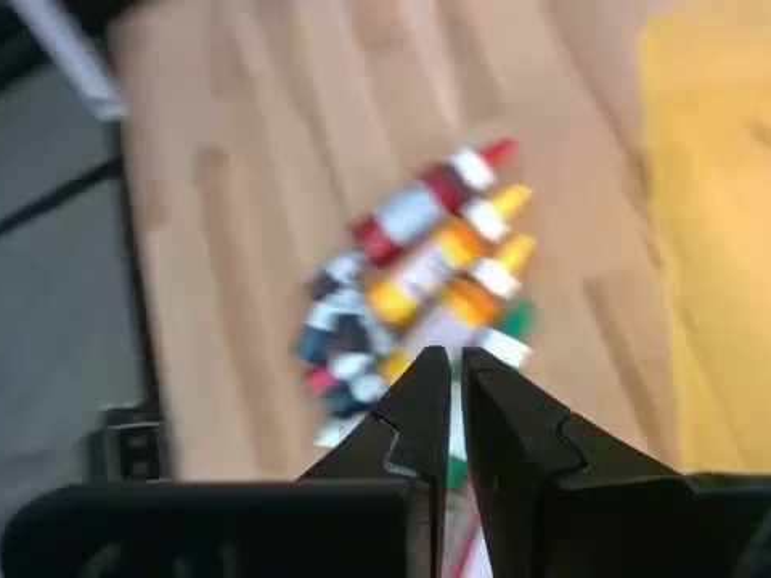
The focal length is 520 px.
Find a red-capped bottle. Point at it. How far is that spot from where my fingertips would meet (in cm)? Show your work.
Where the fingertips would meet: pixel (463, 373), depth: about 10.9 cm
Red-capped bottle: pixel (456, 179), depth: about 32.7 cm
Forward = object depth - fingertip depth = 32.7 - 10.9 = 21.8 cm
Right of the fingertips: about 1.7 cm
Down from the fingertips: about -8.5 cm
Straight-line distance = sqrt(forward^2 + right^2 + down^2) = sqrt(21.8^2 + 1.7^2 + (-8.5)^2) = 23.5 cm
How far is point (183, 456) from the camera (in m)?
0.386
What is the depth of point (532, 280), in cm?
32.8
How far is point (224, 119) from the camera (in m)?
0.441
